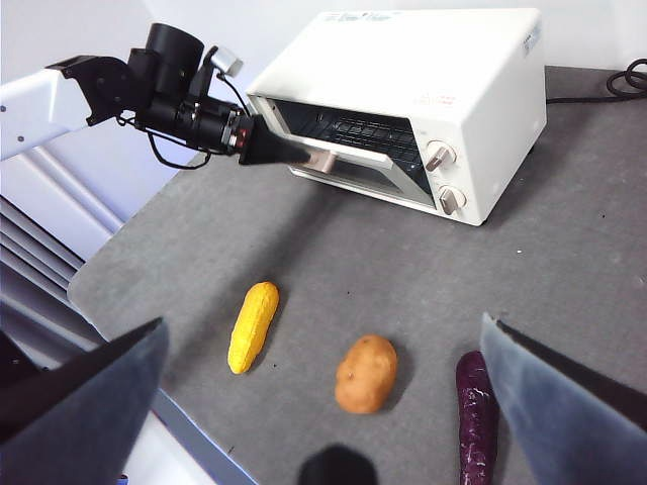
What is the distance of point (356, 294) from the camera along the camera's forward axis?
24.95 inches

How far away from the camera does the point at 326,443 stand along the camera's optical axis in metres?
0.525

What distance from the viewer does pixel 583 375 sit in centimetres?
8.5

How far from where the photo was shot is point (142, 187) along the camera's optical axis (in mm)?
1602

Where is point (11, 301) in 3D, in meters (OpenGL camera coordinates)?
(-0.993, -0.189, -1.419)

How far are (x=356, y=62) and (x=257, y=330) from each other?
0.388m

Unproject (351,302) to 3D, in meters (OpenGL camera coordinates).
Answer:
(0.027, -0.085, -0.628)

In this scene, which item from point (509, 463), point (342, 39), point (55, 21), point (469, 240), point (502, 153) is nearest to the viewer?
point (509, 463)

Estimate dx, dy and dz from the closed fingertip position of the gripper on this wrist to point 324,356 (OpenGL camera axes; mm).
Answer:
(-10, -124, -460)

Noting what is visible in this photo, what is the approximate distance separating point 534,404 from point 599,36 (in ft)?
2.507

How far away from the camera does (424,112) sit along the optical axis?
19.62 inches

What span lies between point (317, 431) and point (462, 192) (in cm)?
33.5

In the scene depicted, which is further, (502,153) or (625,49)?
(625,49)

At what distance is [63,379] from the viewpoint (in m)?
0.079

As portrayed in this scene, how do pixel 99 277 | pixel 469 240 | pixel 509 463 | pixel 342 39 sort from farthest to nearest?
1. pixel 99 277
2. pixel 342 39
3. pixel 469 240
4. pixel 509 463

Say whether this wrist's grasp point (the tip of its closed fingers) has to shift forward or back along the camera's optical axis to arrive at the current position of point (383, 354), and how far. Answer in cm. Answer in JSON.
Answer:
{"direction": "forward", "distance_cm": 29.9}

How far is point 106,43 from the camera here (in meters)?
1.378

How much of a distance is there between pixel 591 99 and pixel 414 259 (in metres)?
0.367

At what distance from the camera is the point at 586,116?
67.5 centimetres

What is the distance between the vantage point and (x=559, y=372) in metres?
0.086

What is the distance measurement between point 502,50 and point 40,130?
0.490m

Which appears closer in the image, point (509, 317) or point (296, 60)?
point (509, 317)

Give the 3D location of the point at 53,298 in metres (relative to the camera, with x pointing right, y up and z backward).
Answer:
(-0.916, -0.190, -1.506)

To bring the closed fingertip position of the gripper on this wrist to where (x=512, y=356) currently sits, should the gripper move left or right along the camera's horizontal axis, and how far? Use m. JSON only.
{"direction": "right", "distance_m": 0.040}

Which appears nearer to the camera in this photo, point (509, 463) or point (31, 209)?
point (509, 463)

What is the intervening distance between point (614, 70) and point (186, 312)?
0.771 meters

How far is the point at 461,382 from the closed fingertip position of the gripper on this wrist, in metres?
0.393
